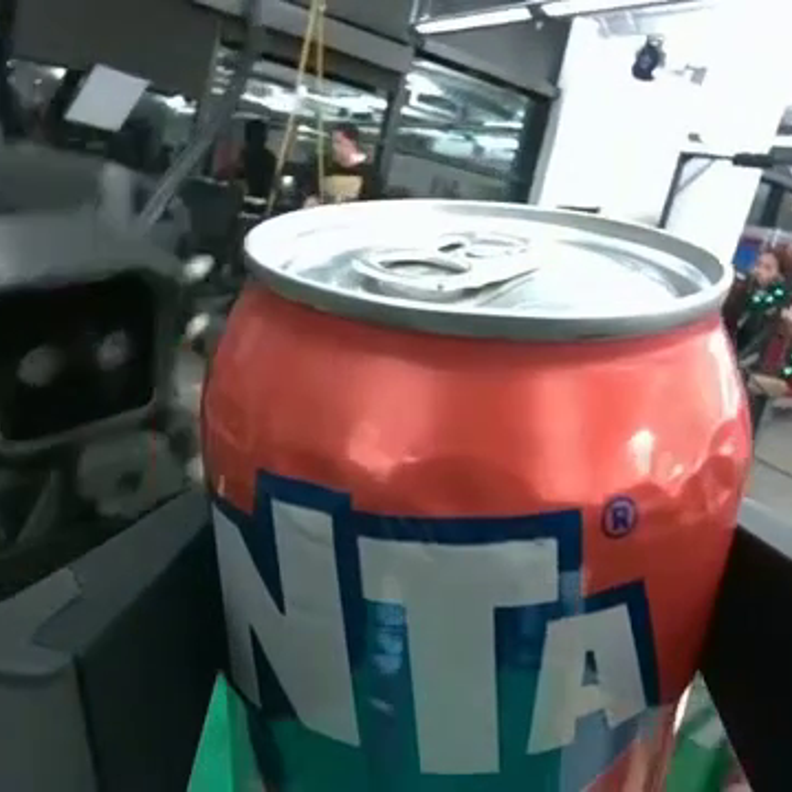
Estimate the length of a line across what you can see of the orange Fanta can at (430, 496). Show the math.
True span ≈ 5.4 cm
Opposite edges: (212, 496), (742, 496)
Span in the image = 742 − 212 = 530 px
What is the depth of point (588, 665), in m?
0.067
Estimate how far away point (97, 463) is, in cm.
18.1
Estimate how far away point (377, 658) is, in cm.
6.6
